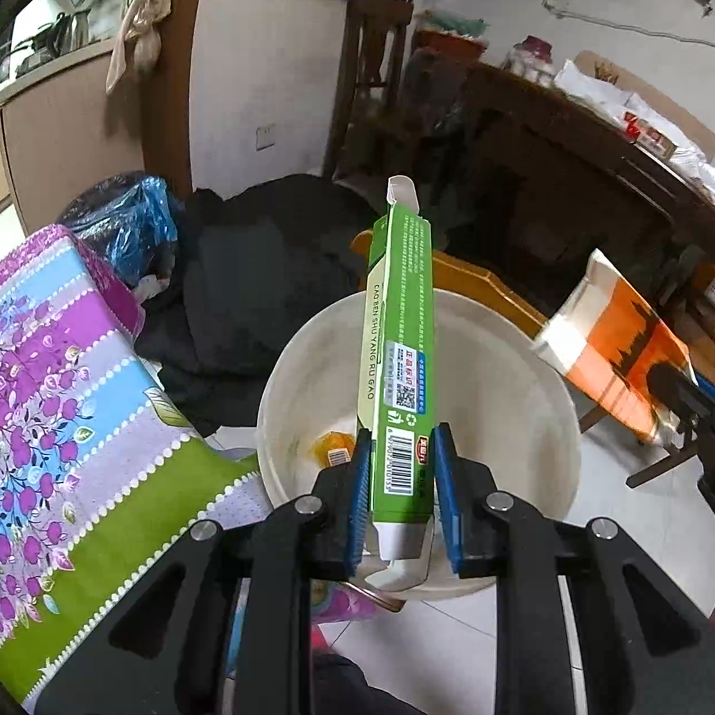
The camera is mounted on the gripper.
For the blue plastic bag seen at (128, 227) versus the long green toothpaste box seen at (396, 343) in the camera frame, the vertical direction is up.
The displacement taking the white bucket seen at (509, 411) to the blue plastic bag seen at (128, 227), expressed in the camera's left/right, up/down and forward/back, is 79 centimetres to the left, 38 centimetres up and 28 centimetres forward.
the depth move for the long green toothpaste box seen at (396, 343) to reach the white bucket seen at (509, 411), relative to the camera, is farther
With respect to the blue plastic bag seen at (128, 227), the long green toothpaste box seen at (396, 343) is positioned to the right in the frame.
